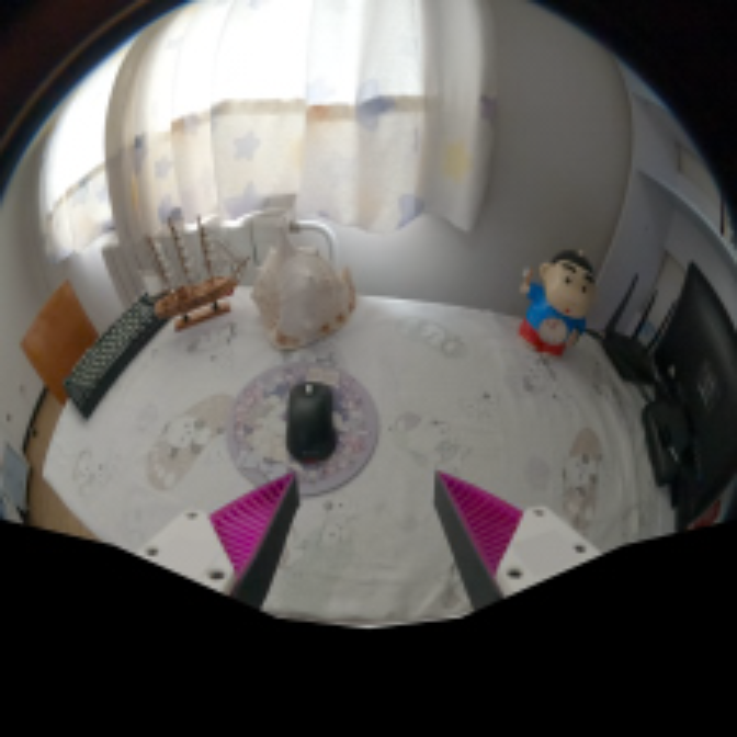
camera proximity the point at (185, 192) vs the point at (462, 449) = The point at (462, 449).
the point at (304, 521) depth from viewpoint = 31 cm.
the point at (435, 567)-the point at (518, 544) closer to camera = The point at (518, 544).
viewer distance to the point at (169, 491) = 30 cm.
